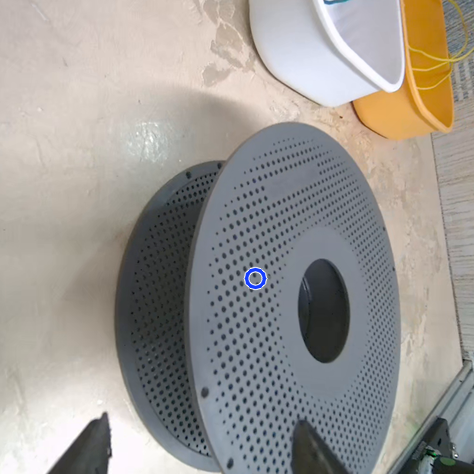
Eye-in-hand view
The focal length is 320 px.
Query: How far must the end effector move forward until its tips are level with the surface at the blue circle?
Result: ~0.063 m.
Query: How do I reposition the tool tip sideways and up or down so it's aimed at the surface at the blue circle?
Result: Right: 0.026 m; up: 0.015 m.
